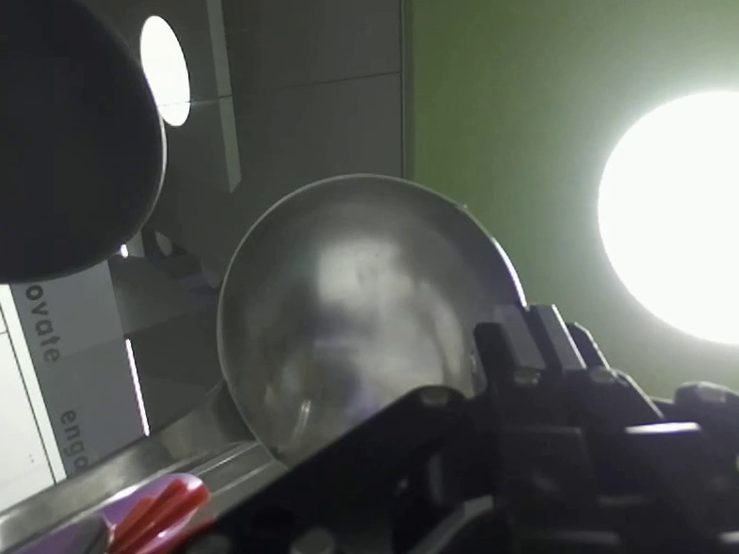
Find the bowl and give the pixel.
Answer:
(358, 299)

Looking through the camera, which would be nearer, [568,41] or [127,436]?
[568,41]

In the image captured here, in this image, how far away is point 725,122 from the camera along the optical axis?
1477 millimetres

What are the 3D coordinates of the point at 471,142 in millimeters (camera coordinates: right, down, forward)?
(404, -532, 2509)

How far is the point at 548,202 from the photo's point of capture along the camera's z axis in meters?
2.264

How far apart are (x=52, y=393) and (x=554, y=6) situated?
2.118 meters

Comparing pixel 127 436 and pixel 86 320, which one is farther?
pixel 127 436

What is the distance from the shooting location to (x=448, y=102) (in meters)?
2.566

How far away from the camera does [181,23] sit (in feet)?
11.197

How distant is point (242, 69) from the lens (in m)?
3.289

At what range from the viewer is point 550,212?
2.267m

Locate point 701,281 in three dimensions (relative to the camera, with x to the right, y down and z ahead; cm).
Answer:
(86.0, 1.2, 161.9)

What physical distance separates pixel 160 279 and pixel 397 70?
8.442 ft

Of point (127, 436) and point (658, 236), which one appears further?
point (127, 436)

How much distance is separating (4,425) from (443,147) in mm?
1810

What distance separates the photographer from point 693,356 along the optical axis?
195.9cm

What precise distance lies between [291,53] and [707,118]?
203.3 centimetres

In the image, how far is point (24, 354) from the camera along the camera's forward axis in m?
1.578
